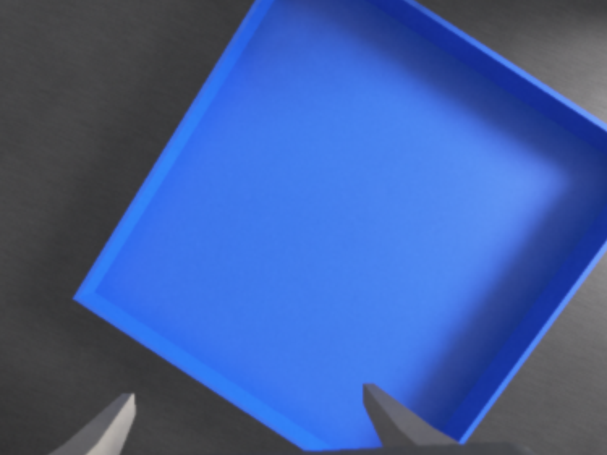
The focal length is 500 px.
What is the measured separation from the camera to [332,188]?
1.301ft

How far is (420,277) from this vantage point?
1.313 ft

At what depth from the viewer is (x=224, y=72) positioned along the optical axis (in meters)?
0.378

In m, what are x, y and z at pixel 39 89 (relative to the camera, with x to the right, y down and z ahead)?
(-0.214, -0.110, 0.388)

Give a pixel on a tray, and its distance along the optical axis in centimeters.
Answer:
(363, 212), 39.8 centimeters

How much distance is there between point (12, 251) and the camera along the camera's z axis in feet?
1.268

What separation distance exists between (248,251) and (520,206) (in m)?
0.212

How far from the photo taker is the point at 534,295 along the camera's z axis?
405mm

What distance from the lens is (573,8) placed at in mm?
408

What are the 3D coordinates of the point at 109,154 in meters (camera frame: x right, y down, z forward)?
(-0.158, -0.058, 0.391)

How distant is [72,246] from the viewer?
15.32 inches

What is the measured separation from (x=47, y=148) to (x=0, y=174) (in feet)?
0.149

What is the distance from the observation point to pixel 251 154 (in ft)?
1.291
